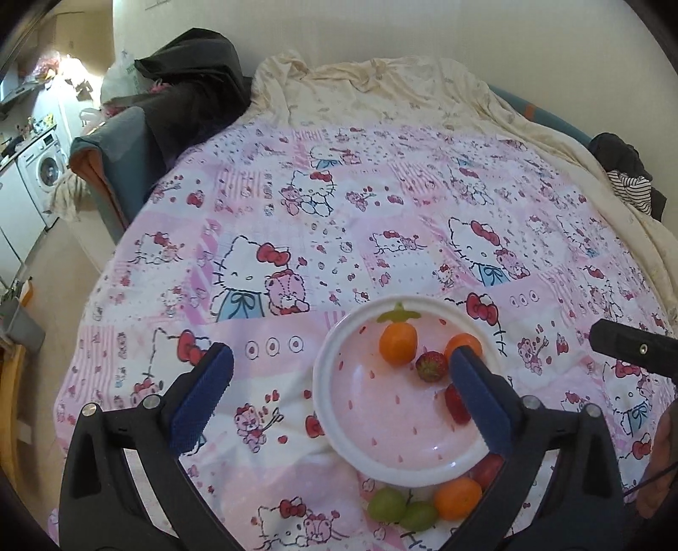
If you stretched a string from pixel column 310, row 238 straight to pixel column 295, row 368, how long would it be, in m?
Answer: approx. 0.178 m
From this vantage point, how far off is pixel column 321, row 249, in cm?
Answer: approx. 33.5 cm
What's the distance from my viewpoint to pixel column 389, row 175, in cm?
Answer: approx. 47.1 cm
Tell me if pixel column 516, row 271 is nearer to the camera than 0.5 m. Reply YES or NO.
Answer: YES
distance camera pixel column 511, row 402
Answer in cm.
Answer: approx. 6.3 cm
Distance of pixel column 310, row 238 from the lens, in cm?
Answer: approx. 34.7 cm
